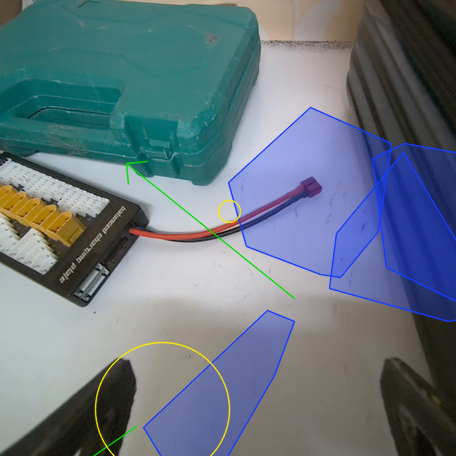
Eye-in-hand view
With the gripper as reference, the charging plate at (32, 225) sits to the left.
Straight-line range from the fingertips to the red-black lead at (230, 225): 4.0 in.
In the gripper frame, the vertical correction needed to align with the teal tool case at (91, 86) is 3.5 in up.
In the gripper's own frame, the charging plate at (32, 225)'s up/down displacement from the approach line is 0.5 in up.
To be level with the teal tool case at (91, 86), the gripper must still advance 6.3 in.
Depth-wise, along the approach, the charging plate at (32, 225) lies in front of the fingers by 3.5 in.
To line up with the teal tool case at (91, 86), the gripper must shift left.
